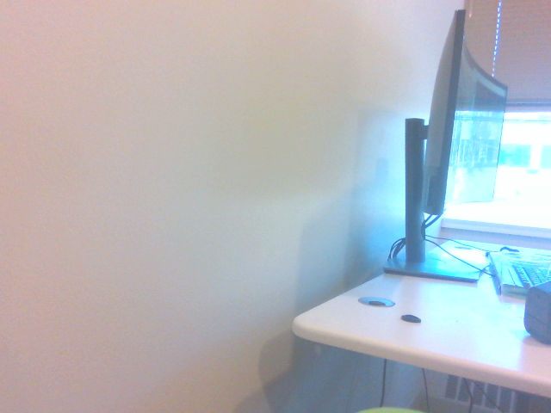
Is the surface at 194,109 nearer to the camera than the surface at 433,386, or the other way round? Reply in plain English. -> The surface at 194,109 sits closer.
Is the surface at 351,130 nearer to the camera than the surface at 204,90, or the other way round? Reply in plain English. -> The surface at 204,90 sits closer.
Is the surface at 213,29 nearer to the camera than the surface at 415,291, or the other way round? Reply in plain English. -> The surface at 213,29 sits closer.
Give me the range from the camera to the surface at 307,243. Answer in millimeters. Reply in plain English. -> 1054 mm from the camera.
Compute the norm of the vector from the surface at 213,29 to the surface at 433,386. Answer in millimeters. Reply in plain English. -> I'd say 1981 mm.
